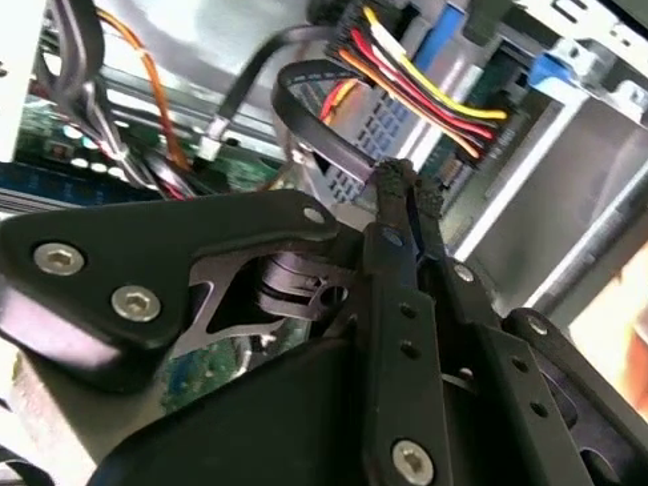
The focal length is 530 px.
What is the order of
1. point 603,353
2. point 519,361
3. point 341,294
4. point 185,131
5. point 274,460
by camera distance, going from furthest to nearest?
point 603,353 > point 185,131 > point 341,294 > point 519,361 > point 274,460

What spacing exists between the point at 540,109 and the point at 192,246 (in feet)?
0.46

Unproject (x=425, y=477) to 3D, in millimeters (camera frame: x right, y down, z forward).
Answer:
(12, 28, 63)

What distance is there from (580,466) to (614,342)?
20.15 inches

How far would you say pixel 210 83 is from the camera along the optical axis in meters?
0.30

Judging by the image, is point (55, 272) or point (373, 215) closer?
point (55, 272)

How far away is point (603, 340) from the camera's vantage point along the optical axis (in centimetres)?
50.8

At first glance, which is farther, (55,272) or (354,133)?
(354,133)

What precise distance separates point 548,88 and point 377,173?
6.4 centimetres

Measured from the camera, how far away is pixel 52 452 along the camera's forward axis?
0.225 feet

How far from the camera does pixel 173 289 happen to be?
7.8cm

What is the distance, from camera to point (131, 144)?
0.747ft

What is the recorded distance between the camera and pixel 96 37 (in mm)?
155

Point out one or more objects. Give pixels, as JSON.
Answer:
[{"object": "black looped cable", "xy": [320, 124]}]

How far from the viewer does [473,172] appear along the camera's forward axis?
0.607ft

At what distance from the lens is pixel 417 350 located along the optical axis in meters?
0.08

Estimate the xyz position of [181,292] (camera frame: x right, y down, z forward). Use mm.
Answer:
(-21, 7, 78)
